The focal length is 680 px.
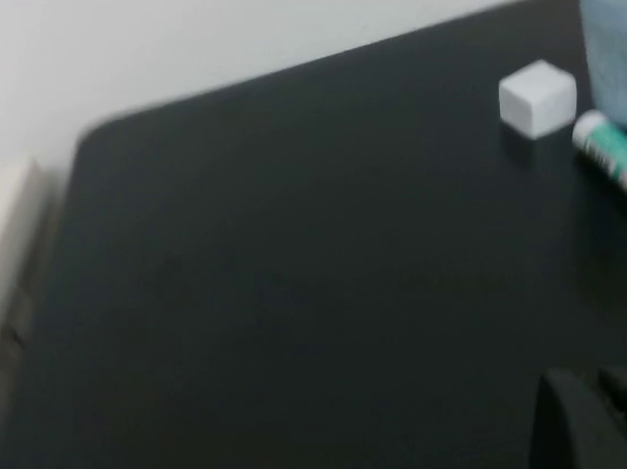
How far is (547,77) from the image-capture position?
1.425 ft

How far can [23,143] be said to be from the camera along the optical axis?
0.603m

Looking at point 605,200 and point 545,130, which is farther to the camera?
point 545,130

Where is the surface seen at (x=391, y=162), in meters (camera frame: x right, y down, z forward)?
(0.052, -0.048, 0.453)

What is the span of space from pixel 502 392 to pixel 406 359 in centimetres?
4.7

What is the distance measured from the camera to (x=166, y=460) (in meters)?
0.307

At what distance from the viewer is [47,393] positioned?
356 millimetres

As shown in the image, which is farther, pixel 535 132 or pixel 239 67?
pixel 239 67

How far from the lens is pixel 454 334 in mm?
328

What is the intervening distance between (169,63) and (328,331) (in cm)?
33.3

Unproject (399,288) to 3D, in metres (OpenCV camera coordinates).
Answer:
(0.046, 0.029, 0.360)

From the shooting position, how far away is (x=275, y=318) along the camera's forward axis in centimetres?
36.3

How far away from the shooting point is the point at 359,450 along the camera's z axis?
290 mm

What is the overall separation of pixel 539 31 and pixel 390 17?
0.128 metres

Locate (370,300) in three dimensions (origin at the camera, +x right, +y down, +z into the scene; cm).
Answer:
(3.0, 3.5, 35.8)

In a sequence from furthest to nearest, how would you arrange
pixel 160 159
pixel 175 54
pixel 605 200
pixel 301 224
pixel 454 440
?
pixel 175 54 > pixel 160 159 > pixel 301 224 > pixel 605 200 > pixel 454 440

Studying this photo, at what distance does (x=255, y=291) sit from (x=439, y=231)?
0.361 feet

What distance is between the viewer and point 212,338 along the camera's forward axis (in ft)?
1.185

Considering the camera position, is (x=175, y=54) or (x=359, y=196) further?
(x=175, y=54)

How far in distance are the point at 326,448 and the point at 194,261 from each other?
164mm

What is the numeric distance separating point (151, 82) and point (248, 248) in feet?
0.805

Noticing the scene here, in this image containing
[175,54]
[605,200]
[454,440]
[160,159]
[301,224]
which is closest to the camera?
[454,440]

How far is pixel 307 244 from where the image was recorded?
1.333 ft
